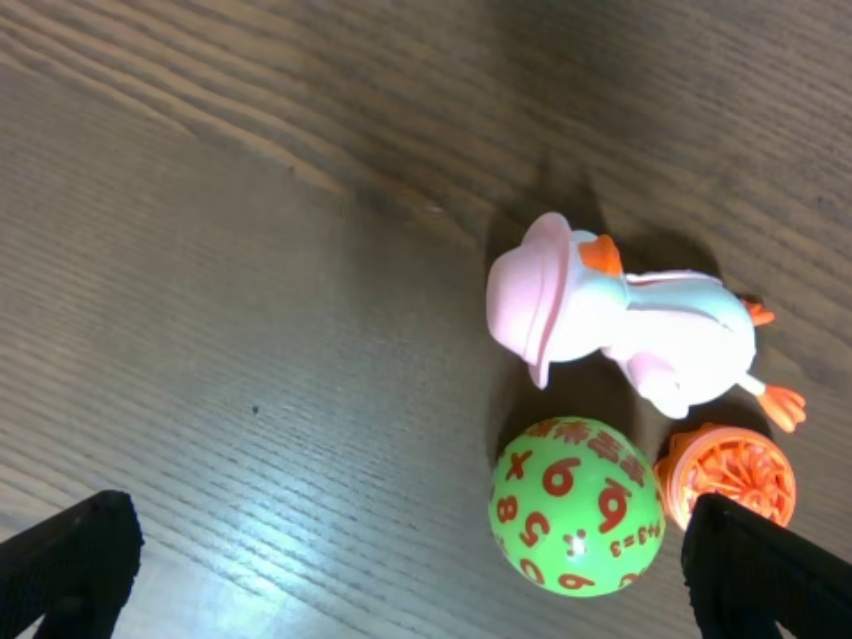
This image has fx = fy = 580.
<question>Quick check: fingertips to the pink hat, along the approach axis, how far?
A. 4.1 cm B. 12.9 cm C. 7.3 cm</question>
<answer>B. 12.9 cm</answer>
<question>Quick check: fingertips to the white-and-pink toy, along the approach axis, how far?
A. 4.6 cm B. 7.5 cm C. 12.4 cm</question>
<answer>C. 12.4 cm</answer>
<question>Work out how far left or right the white-and-pink toy is from the claw.
A. left by 10.1 cm B. right by 10.1 cm</question>
<answer>B. right by 10.1 cm</answer>
<question>Is the gripper lined up with the pink hat to within 3 cm?
A. Yes B. No</question>
<answer>B. No</answer>
